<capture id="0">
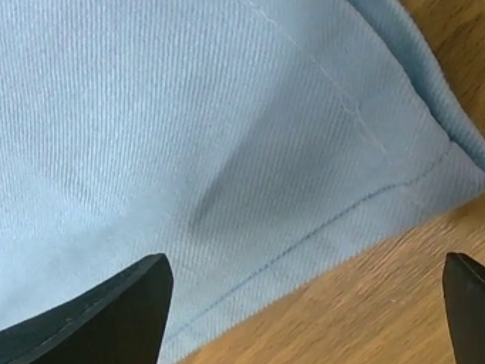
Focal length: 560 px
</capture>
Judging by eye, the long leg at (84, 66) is 166 millimetres from the camera.
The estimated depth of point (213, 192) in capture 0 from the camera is 174 millimetres.
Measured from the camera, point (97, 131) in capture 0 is 176 millimetres away.
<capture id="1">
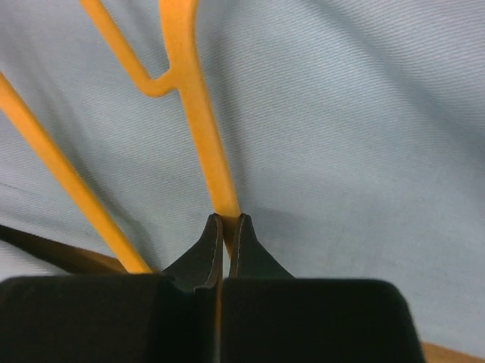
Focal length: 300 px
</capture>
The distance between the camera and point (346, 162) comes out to 149 millimetres.
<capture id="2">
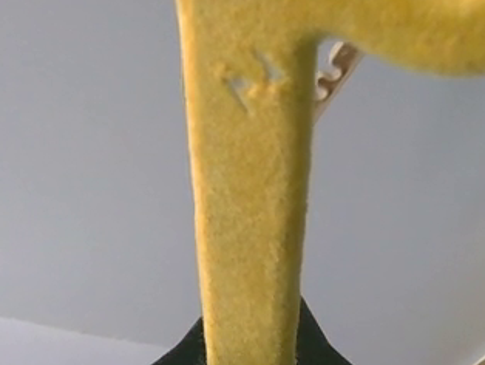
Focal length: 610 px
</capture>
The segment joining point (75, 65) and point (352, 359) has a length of 592 millimetres.
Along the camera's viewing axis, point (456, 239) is 661 millimetres out.
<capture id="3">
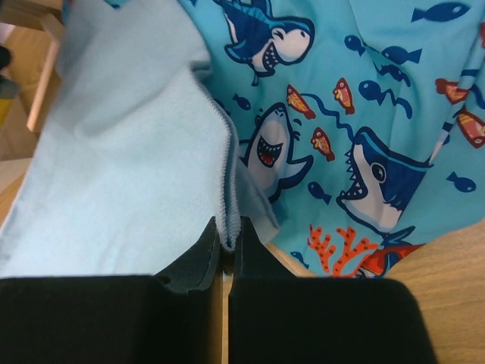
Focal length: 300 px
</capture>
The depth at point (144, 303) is 34 millimetres.
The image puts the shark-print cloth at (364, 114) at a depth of 145 millimetres.
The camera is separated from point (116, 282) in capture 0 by 129 millimetres.
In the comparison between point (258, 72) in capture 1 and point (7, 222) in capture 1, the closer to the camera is point (258, 72) in capture 1.
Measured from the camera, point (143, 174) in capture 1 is 161 millimetres away.
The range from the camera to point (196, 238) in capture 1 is 166 millimetres.
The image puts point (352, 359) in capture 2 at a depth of 891 millimetres.
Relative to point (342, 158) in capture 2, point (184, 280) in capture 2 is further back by 185 millimetres.
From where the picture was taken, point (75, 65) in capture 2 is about 548 millimetres away.
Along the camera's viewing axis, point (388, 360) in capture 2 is 884 millimetres out.
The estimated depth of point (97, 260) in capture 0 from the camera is 203 millimetres.
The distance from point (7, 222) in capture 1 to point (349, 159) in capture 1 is 197 millimetres.
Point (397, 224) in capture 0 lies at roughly 159 millimetres from the camera.
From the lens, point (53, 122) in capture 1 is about 161 millimetres away.
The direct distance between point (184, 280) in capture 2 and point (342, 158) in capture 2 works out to 293 millimetres.
